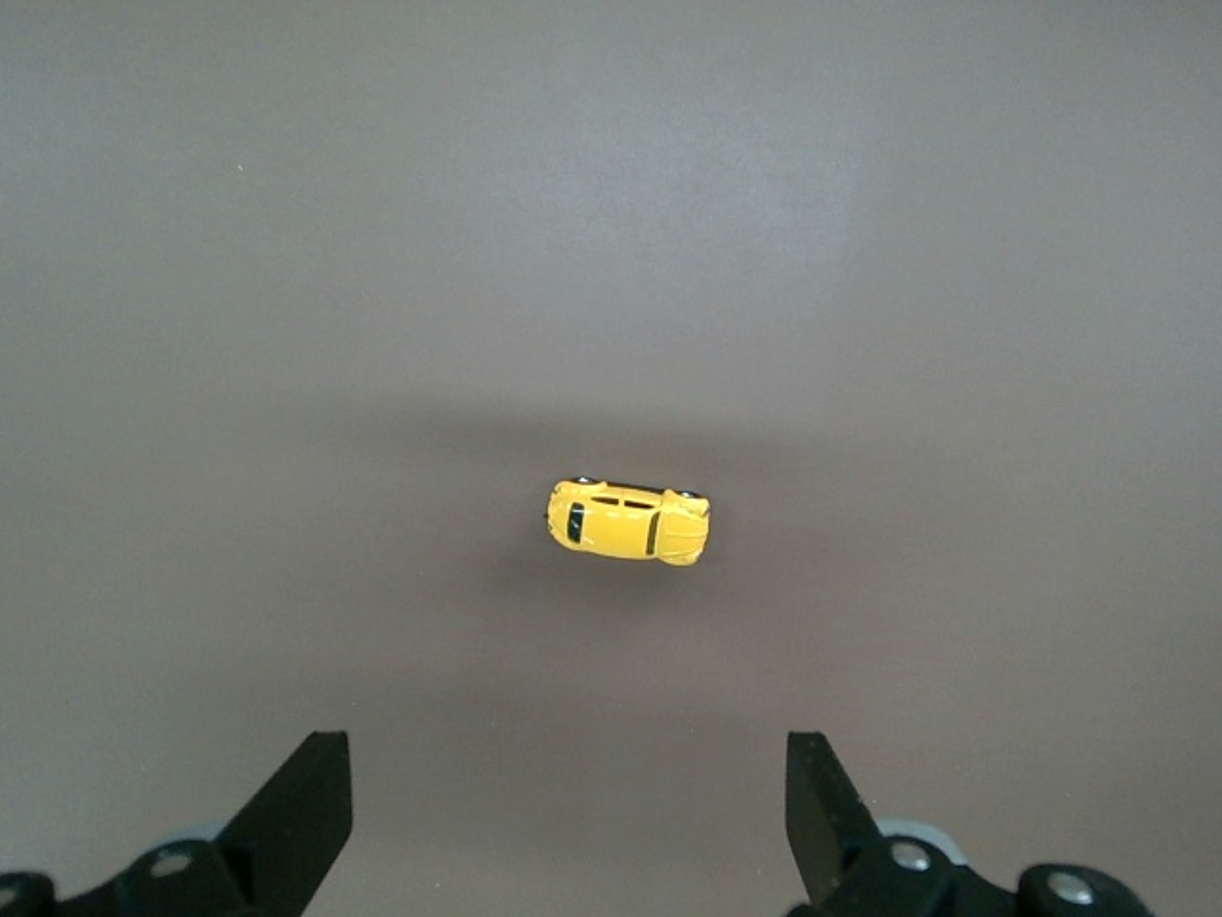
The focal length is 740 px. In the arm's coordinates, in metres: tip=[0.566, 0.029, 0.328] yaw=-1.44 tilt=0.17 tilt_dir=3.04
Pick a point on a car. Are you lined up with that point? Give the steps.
Car: pixel (631, 522)
Going straight down, the gripper lands at: (620, 431)
Error right in the picture ≈ 0.006 m
Error up in the picture ≈ -0.050 m
Picture right, in the arm's axes = (cos(yaw), sin(yaw)) = (cos(-1.44), sin(-1.44)) = (0.130, -0.991)
Picture up, in the arm's axes = (-sin(yaw), cos(yaw)) = (0.991, 0.130)
Move = error right × picture right + error up × picture up = 0.006 × (0.130, -0.991) + (-0.050) × (0.991, 0.130) = (-0.049, -0.012) m
Target = tip + move = (0.566, 0.029) + (-0.049, -0.012) = (0.517, 0.017) m
Length of the move = √((-0.049)² + (-0.012)²) = 0.050 m
Lined up (within 0.02 m)? 0.050 ≥ 0.02, so no
